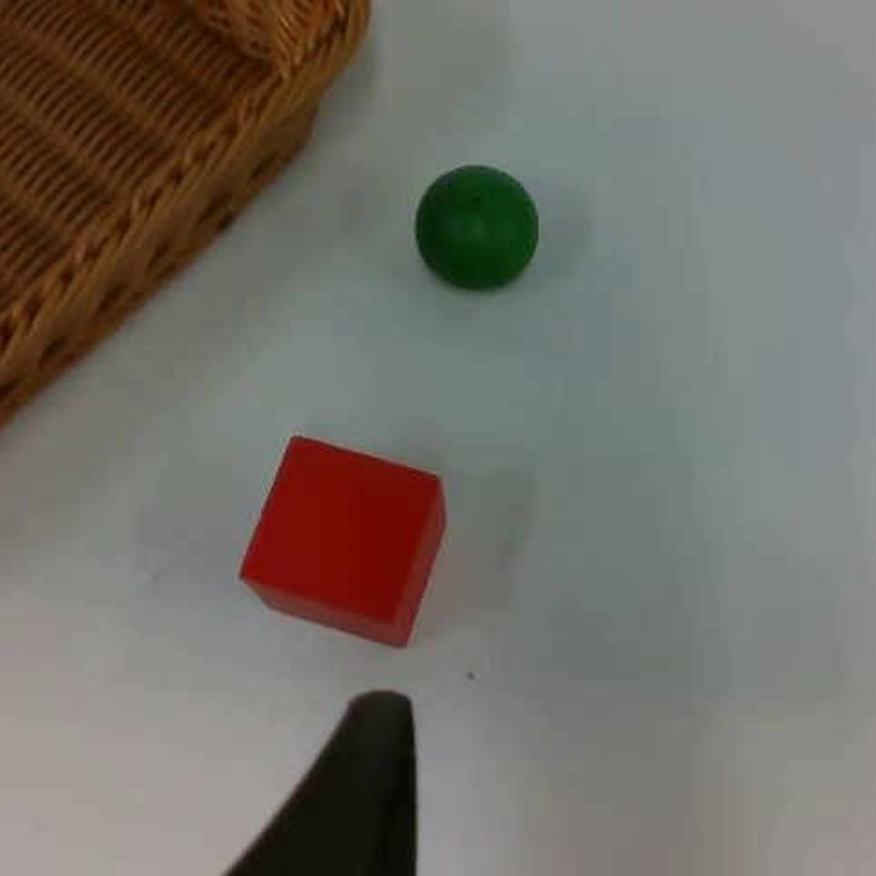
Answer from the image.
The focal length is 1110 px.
The physical width of the green ball comes out to 4cm.
In camera coordinates, the red cube has a depth of 34cm.
